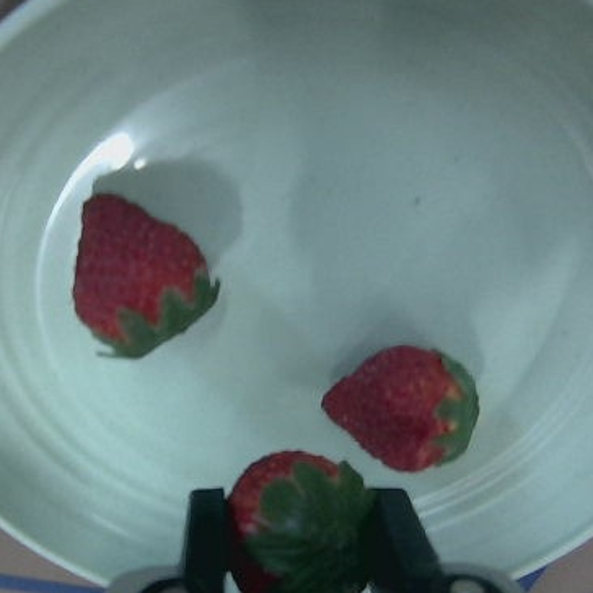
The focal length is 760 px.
What move in the gripper's own frame would carry the fingertips to the plate near x=455, y=155 (inches)? -> 1.3 inches to the right, then 3.0 inches up, then 0.8 inches forward
